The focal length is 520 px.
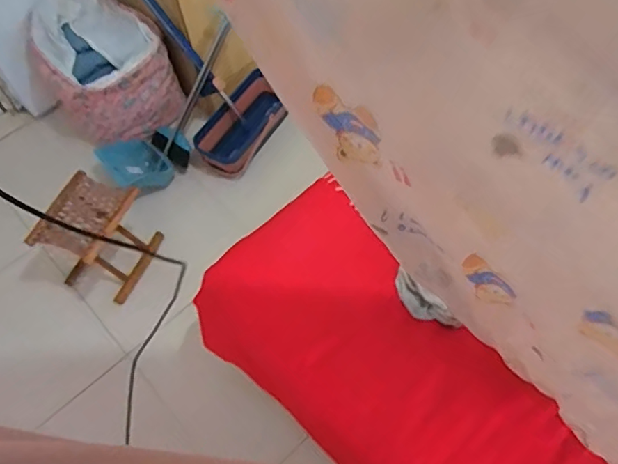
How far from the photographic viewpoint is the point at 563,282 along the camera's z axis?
49.9 centimetres

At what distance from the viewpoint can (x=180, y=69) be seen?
6.936 ft

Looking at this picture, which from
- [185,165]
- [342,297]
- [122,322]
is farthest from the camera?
[185,165]

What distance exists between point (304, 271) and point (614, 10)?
1090 mm

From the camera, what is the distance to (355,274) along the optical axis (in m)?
1.328

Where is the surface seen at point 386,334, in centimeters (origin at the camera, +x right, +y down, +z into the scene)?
(18.4, 24.4, 122.7)

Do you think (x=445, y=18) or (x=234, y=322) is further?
(x=234, y=322)

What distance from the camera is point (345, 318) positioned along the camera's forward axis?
1.285 metres

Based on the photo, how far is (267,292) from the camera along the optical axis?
1.354 meters

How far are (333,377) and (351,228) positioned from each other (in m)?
0.379

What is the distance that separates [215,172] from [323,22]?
5.475 ft

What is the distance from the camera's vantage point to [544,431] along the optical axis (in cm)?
108.7

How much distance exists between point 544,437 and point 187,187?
154.6 centimetres

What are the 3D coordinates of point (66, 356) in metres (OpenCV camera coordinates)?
(-0.829, 0.425, 1.765)

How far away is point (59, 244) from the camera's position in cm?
165.1

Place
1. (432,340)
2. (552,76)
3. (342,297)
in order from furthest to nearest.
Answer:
(342,297) > (432,340) > (552,76)

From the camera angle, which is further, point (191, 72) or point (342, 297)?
point (191, 72)

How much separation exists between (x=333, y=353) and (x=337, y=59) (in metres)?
0.906

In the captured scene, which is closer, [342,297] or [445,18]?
[445,18]

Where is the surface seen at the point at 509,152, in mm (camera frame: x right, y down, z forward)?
(153, -61, 396)

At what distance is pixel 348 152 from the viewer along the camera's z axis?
0.583 metres

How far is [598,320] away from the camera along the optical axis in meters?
0.467

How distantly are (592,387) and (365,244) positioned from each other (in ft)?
2.542
